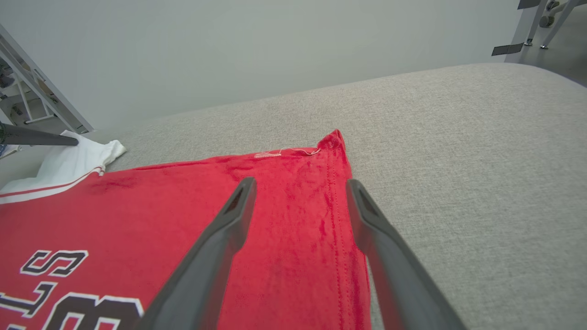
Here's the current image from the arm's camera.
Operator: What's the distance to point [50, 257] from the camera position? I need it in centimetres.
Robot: 18.6
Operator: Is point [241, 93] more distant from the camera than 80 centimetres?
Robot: no
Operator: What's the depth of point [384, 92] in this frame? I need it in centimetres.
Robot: 29.2
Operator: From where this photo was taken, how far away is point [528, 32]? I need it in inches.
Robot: 17.9
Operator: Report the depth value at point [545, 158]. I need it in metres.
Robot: 0.167
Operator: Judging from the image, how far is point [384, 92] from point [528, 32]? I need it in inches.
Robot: 18.4
